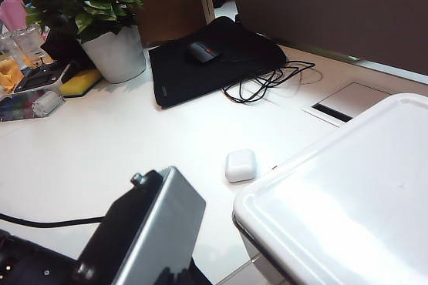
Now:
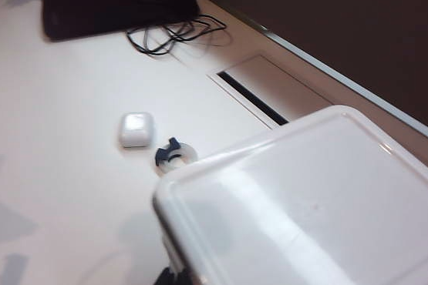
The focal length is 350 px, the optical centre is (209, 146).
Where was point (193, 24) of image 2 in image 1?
[283, 70]
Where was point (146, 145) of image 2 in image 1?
[251, 177]
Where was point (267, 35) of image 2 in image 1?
[359, 64]
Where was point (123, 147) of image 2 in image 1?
[229, 182]
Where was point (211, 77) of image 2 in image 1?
[306, 110]
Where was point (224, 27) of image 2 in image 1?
[311, 65]
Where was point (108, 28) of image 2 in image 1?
[207, 89]
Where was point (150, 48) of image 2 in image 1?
[245, 97]
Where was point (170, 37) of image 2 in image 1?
[262, 85]
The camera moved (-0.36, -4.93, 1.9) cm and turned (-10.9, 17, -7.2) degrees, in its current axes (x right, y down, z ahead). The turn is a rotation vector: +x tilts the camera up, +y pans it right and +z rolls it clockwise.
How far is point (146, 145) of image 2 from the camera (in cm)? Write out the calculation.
In image 1: (251, 177)
Lens distortion: small
With the camera's turn undone = (251, 177) rotated by (10.9, -17, 7.2) degrees = (146, 108)
Shift in y = 108 - 145 = -37 px
Pixels from centre = 108 - 146 = -38 px
Depth = (focal length * move down - pixels from centre * move ahead) / shift = (350 * (-4.93) - (-38) * 1.9) / (-37) = (-1725.5 - (-72.2)) / (-37) = -1653.3 / (-37) = 44.7 cm
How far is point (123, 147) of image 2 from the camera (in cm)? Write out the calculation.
In image 1: (229, 182)
Lens distortion: small
With the camera's turn undone = (229, 182) rotated by (10.9, -17, 7.2) degrees = (123, 111)
Shift in y = 111 - 147 = -36 px
Pixels from centre = 111 - 146 = -35 px
Depth = (focal length * move down - pixels from centre * move ahead) / shift = (350 * (-4.93) - (-35) * 1.9) / (-36) = (-1725.5 - (-66.5)) / (-36) = -1659 / (-36) = 46.1 cm
